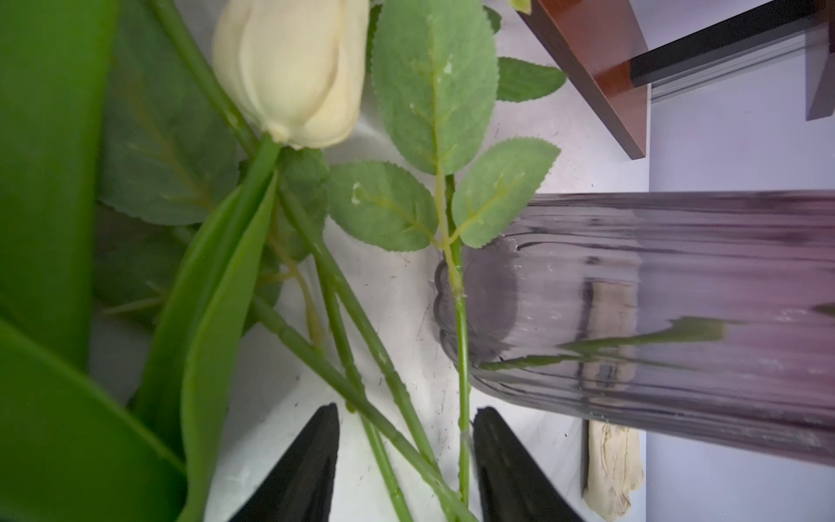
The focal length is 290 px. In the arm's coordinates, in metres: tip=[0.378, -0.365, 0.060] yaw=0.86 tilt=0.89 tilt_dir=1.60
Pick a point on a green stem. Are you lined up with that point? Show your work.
Green stem: at (332, 305)
Where the gripper would land if lowered vertically: (369, 401)
Offset right in the picture ~ -0.012 m
Offset up in the picture ~ 0.036 m
Picture right, in the arm's axes = (cos(yaw), sin(yaw)) = (cos(0.86), sin(0.86)) = (0.652, 0.758)
Picture up, in the arm's axes = (-sin(yaw), cos(yaw)) = (-0.758, 0.652)
Move = offset right * picture right + offset up * picture up = -0.012 * (0.652, 0.758) + 0.036 * (-0.758, 0.652) = (-0.035, 0.014) m
Target = tip + move = (0.378, -0.365) + (-0.035, 0.014) = (0.343, -0.351) m
Distance to move = sqrt((-0.035)**2 + 0.014**2) = 0.038 m
Lined up (within 0.02 m)? 0.038 >= 0.02, so no
